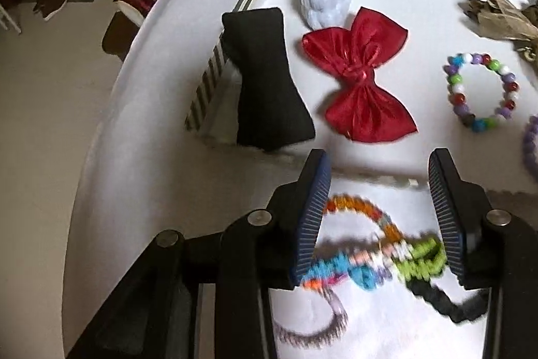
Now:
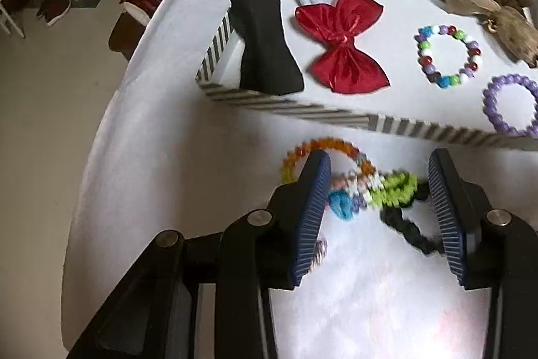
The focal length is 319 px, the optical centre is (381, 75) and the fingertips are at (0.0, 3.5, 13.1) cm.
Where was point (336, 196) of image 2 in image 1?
[357, 269]
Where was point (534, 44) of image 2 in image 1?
out of view
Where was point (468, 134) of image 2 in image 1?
[510, 195]
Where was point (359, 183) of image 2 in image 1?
[384, 254]
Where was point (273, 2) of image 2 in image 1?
[274, 26]
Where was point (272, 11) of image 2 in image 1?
[273, 37]
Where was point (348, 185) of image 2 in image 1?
[372, 259]
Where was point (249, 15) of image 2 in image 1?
[246, 44]
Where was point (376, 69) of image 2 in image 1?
[400, 111]
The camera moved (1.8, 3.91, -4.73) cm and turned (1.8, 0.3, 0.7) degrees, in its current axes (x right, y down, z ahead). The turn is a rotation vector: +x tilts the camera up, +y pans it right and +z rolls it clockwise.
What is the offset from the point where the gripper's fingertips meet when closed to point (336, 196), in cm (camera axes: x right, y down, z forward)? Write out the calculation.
Same point in image 1: (357, 269)
Lens distortion: too large to triangulate
Depth: about 21.3 cm
Right of the camera: about -3.2 cm
Down from the camera: about 8.6 cm
Offset = (right, down, depth) - fingertips = (-3.2, 8.6, 21.3) - (0.0, 3.5, 13.1) = (-3.2, 5.1, 8.2) cm
Between the fingers? no
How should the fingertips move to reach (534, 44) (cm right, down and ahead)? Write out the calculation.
Same point in image 1: out of view, so can't triangulate
Depth: about 28.2 cm
Right of the camera: about 14.8 cm
Down from the camera: about -3.0 cm
Offset = (right, down, depth) - fingertips = (14.8, -3.0, 28.2) - (0.0, 3.5, 13.1) = (14.8, -6.5, 15.1) cm
Between the fingers? no
